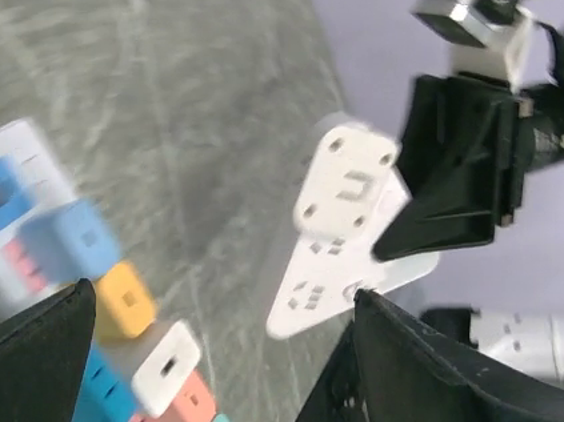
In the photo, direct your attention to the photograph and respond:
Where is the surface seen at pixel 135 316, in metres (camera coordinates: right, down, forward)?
(-0.085, 0.061, 0.296)

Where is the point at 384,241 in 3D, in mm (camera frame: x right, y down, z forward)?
(65, 20, 340)

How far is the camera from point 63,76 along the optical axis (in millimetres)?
373

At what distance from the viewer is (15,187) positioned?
29.2 centimetres

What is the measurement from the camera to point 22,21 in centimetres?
35.2

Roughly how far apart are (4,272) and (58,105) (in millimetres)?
139

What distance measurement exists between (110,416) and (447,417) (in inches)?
8.59

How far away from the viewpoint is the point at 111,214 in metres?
0.386

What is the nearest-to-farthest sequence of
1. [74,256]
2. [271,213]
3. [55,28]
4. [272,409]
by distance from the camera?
[74,256], [55,28], [272,409], [271,213]

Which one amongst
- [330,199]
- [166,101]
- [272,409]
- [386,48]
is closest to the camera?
[330,199]

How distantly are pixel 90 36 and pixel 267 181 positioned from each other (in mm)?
243

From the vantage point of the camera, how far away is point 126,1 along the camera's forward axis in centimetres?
44.2

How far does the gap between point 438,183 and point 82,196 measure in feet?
0.797

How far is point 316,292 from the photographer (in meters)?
0.340

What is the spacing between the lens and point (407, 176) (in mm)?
372

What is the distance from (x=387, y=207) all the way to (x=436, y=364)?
24.9 centimetres

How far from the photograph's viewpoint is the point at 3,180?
286mm

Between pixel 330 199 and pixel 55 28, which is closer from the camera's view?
pixel 330 199

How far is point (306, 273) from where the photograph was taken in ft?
1.080

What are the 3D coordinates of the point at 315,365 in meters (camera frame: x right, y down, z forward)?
(0.038, 0.176, 0.590)

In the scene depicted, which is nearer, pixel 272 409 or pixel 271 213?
pixel 272 409

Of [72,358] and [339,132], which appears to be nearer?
[72,358]

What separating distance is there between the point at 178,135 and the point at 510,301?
66.2cm
